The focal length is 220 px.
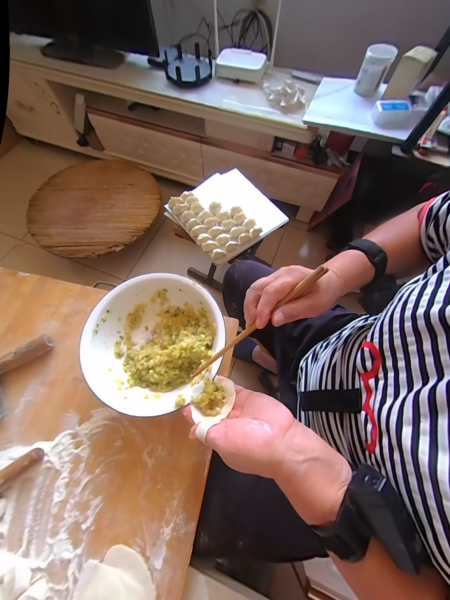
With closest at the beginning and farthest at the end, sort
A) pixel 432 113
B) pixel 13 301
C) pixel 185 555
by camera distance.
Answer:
pixel 185 555 < pixel 13 301 < pixel 432 113

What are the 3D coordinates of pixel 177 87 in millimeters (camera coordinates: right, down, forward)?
(-197, -879, 903)

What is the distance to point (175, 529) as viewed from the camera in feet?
1.028

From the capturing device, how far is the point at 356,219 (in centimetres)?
93.7

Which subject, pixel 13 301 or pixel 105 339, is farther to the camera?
pixel 13 301

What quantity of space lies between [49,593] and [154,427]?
0.714 ft

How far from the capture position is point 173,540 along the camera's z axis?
0.308 m

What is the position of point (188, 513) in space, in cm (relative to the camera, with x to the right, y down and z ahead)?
(-5.4, 31.4, 32.1)

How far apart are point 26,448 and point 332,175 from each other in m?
1.133

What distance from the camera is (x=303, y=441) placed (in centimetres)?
23.7

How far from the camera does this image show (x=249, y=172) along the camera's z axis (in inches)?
38.51

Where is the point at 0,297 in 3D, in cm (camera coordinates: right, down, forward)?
(-45.5, -0.5, 44.5)

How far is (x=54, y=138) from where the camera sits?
123.4 cm

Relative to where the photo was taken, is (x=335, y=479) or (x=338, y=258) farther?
(x=338, y=258)

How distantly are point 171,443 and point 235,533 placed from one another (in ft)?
0.535

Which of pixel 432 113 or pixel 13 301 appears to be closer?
pixel 13 301

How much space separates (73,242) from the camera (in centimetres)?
89.4

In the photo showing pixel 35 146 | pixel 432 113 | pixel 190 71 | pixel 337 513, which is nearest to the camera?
pixel 337 513

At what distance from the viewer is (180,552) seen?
30.3 centimetres

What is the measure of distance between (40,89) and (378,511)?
5.792 feet

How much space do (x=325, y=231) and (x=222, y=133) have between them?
62.5cm

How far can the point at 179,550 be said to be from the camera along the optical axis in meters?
0.304

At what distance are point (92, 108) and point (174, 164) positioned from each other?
438 millimetres
